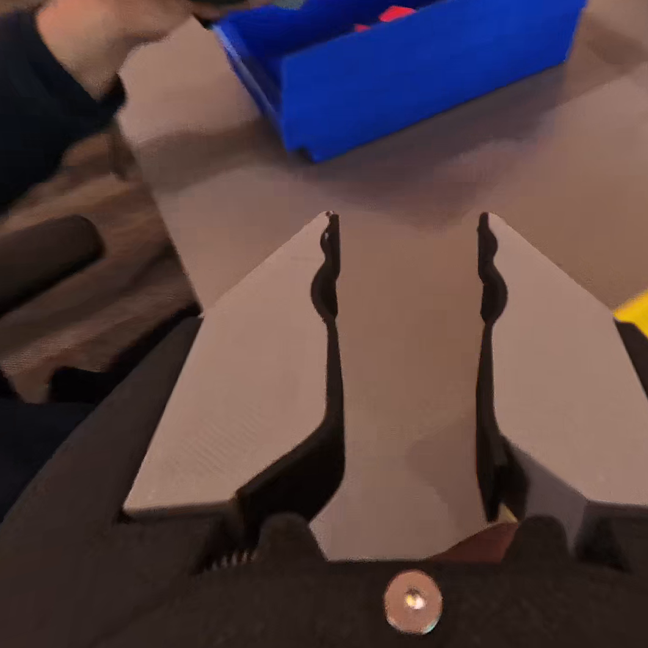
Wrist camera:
Q: How far off is the blue box located at 427,71 from whoever took this picture? Measure in millimetres. A rough figure will do.
A: The depth is 356 mm.
Q: How far off is the spot at 211,125 from whoever took this picture? Measure in millimetres. A rough figure will do.
A: The depth is 460 mm.
Q: How far off is the spot at 182,491 from whoever took this picture? Measure in millimetres. A rough figure will do.
A: The depth is 71 mm.
Q: How far off is the spot at 596,251 from whoever took this picture? Measure in millimetres. A rough figure will do.
A: The depth is 301 mm.
Q: How far off is the spot at 80,517 from whoever took this picture? Measure in millimetres. A rough figure will do.
A: The depth is 71 mm.
Q: How far off is the spot at 575,129 from whoever took this picture? Measure in millimetres. A rough figure will do.
A: The depth is 362 mm.
